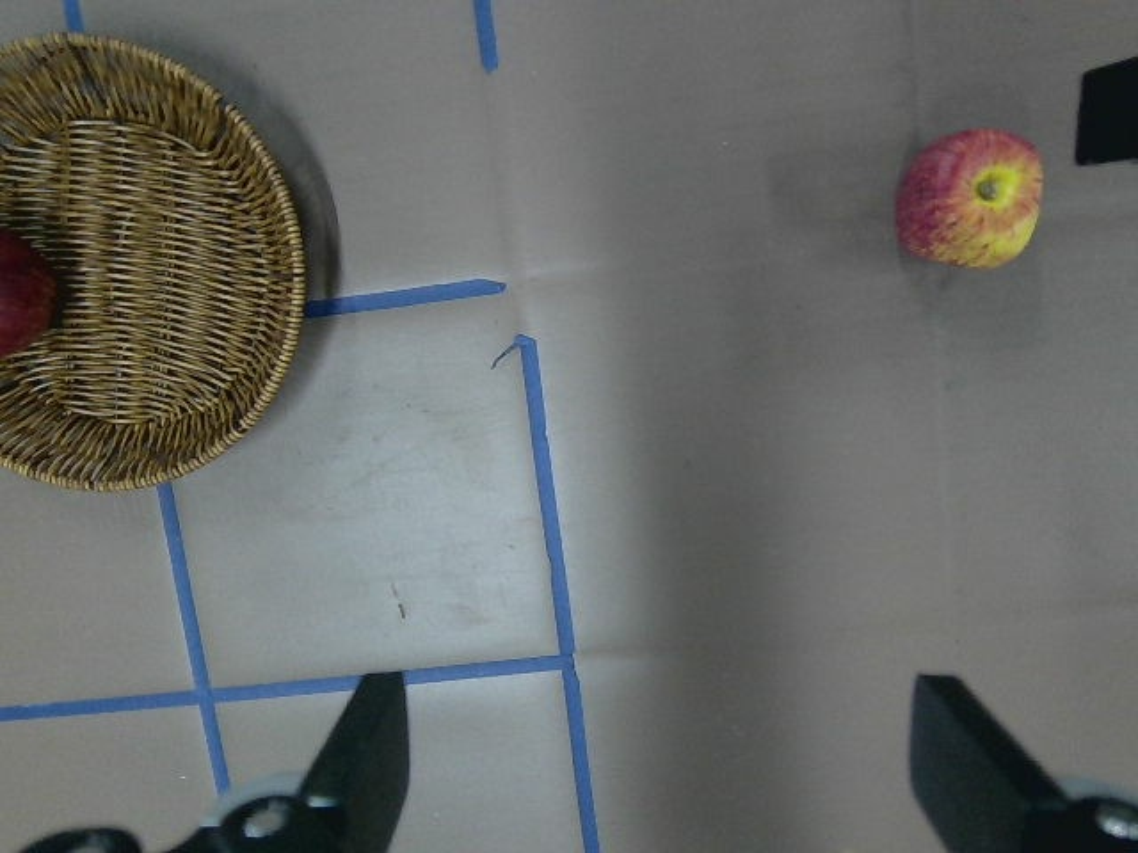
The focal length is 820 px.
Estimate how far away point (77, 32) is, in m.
0.469
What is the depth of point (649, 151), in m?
0.469
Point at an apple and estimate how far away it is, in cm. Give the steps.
Pixel: (969, 194)
Edges: (960, 265), (977, 130)
Size in pixels = √((977 - 960)² + (265 - 130)²) = 136 px
Real size ≈ 6.8 cm
Distance = focal length × real size / size in pixels = 820 × 6.8 / 136 = 41.0 cm
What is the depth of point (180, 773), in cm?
53.6
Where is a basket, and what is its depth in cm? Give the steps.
Pixel: (139, 182)
Edges: (152, 52), (152, 484)
Size in pixels = 484 - 52 = 432 px
Real size ≈ 23.3 cm
Distance = focal length × real size / size in pixels = 820 × 23.3 / 432 = 44.2 cm
